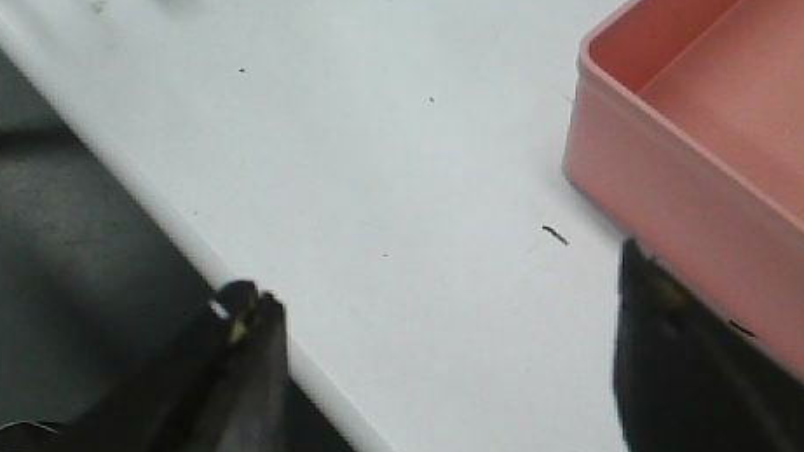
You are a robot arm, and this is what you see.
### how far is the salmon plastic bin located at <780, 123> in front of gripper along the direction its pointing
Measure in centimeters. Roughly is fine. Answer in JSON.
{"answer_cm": 35}

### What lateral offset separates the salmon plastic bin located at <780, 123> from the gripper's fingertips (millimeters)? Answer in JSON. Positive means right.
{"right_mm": 192}

